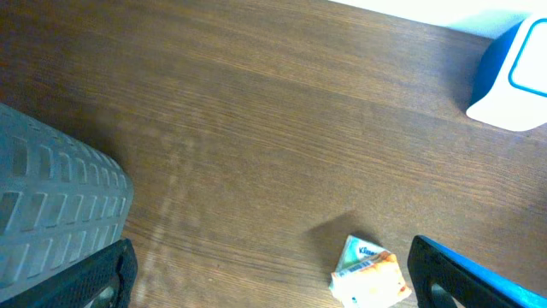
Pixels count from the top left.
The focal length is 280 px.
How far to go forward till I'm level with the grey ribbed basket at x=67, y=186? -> 11.8cm.
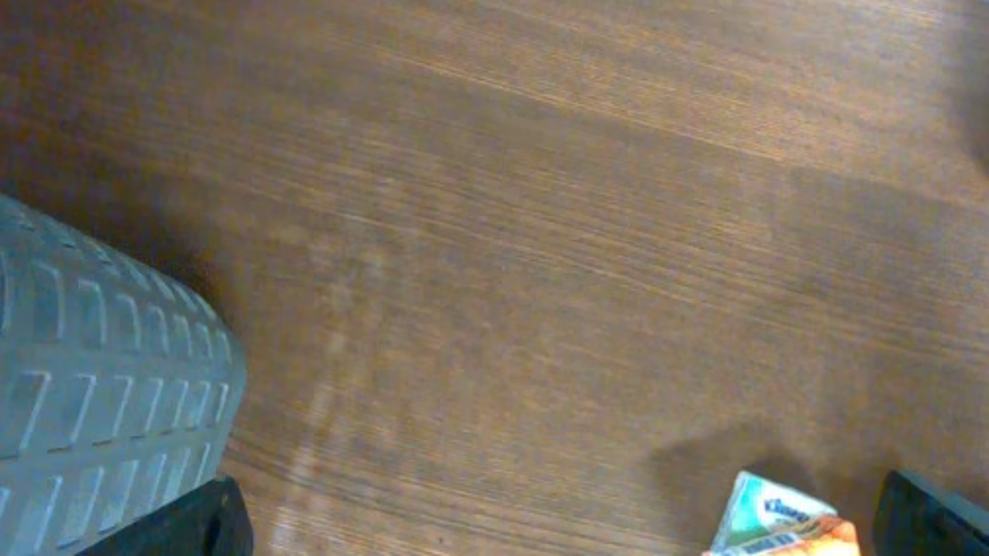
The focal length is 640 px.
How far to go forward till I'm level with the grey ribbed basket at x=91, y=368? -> 11.6cm.
